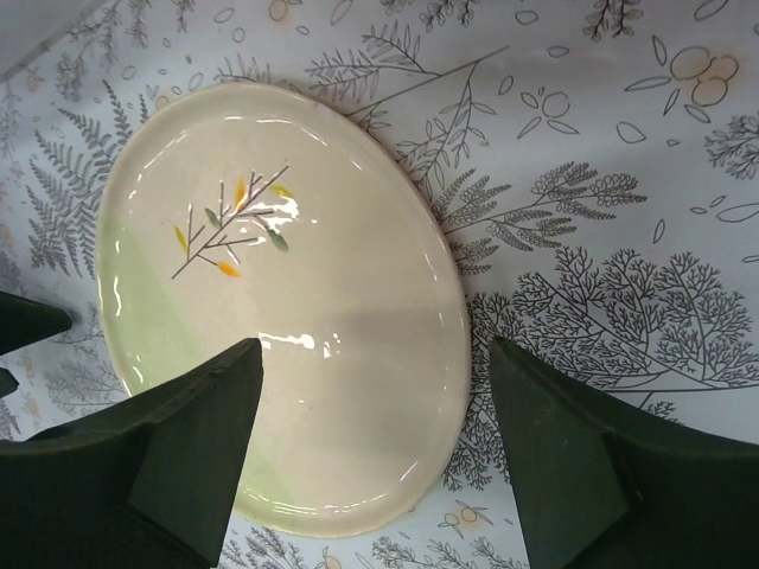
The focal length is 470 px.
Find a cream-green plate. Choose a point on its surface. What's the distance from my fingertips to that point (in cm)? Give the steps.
Where the fingertips would meet: at (375, 349), depth: about 14.9 cm
Cream-green plate: at (259, 219), depth: about 20.2 cm
Forward = object depth - fingertip depth = 20.2 - 14.9 = 5.3 cm
Right of the fingertips: about -5.1 cm
Down from the fingertips: about -4.9 cm
Total distance = sqrt(forward^2 + right^2 + down^2) = sqrt(5.3^2 + (-5.1)^2 + (-4.9)^2) = 8.8 cm
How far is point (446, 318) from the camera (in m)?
0.169
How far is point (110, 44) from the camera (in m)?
0.229
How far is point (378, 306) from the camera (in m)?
0.186
